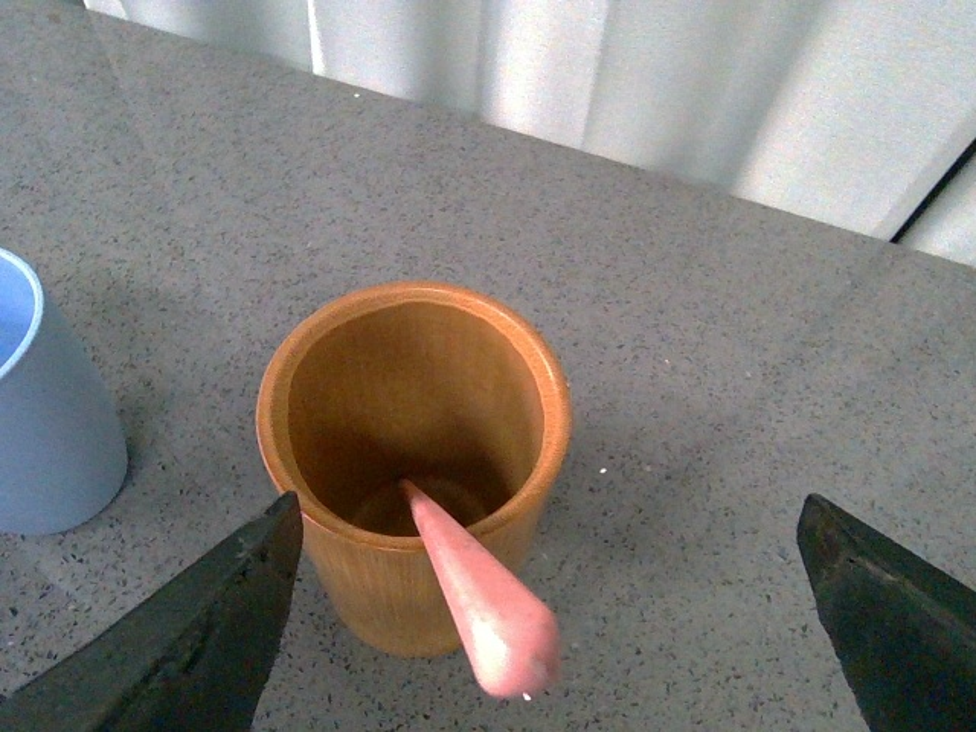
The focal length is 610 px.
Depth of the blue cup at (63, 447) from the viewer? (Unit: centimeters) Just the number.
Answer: 20.7
